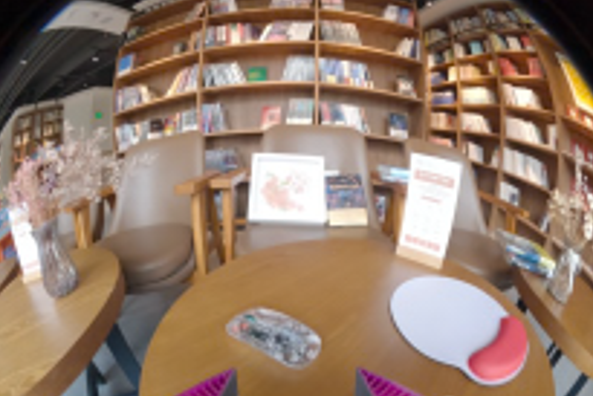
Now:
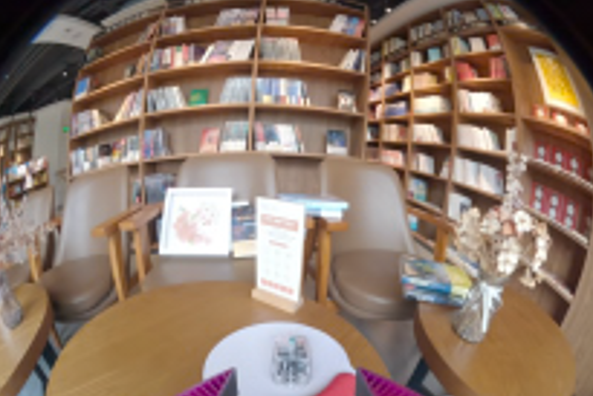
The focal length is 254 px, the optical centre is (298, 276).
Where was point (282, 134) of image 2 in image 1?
[347, 114]
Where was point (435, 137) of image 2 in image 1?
[484, 127]
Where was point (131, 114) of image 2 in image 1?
[186, 88]
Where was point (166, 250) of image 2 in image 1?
[255, 215]
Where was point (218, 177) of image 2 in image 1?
[305, 146]
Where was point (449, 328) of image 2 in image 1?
[545, 290]
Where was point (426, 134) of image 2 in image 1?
[475, 124]
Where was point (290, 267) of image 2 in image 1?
[441, 223]
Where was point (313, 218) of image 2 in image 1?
hidden
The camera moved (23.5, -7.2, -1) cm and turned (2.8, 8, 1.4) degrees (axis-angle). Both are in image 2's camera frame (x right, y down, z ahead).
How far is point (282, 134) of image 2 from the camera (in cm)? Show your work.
Same point in image 1: (347, 114)
Lens distortion: too large to triangulate
Estimated depth: about 170.1 cm
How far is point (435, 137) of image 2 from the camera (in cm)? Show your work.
Same point in image 1: (484, 127)
Lens distortion: too large to triangulate
Estimated depth: about 216.8 cm
